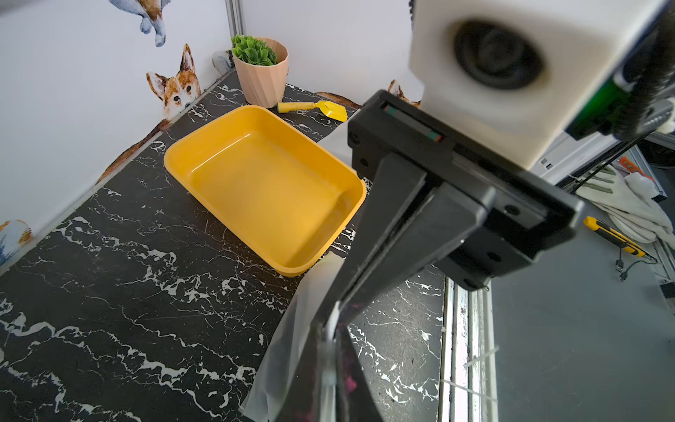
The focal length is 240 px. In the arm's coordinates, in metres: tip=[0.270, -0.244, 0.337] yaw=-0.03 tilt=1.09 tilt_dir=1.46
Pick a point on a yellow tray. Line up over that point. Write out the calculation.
Yellow tray: pixel (272, 185)
Going straight down, the gripper lands at: (297, 371)
Gap right in the picture ≈ -0.078 m
Gap up in the picture ≈ 0.319 m
Picture right, in the arm's axes = (cos(yaw), sin(yaw)) = (cos(-0.03), sin(-0.03)) = (1.000, -0.030)
Picture up, in the arm's axes = (-sin(yaw), cos(yaw)) = (0.030, 1.000)
Move = gap right * picture right + gap up * picture up = -0.078 * (1.000, -0.030) + 0.319 * (0.030, 1.000) = (-0.068, 0.321) m
New position = tip + move = (0.270, -0.244) + (-0.068, 0.321) = (0.202, 0.077) m
Length of the move = sqrt((-0.068)^2 + 0.321^2) = 0.328 m
Already lined up (within 0.02 m)? 0.328 >= 0.02, so no
